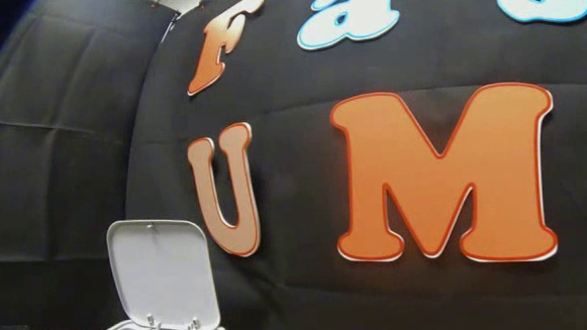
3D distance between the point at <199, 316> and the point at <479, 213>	49.2 cm
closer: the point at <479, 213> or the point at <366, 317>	The point at <479, 213>
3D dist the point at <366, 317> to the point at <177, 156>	70.0 cm
